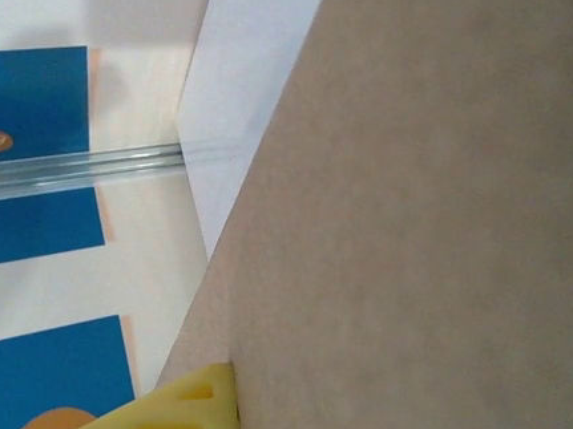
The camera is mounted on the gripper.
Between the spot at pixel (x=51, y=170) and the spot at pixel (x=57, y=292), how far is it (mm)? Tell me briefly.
About 189 millimeters apart.
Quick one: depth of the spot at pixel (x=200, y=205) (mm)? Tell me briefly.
About 723 millimeters.
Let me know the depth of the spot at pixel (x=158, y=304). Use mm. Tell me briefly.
Roughly 773 millimeters.
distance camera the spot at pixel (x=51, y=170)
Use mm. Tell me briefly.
That's 776 millimeters.
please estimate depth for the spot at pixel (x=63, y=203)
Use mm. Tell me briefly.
782 millimeters.
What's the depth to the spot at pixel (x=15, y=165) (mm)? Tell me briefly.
Roughly 749 millimeters from the viewpoint.
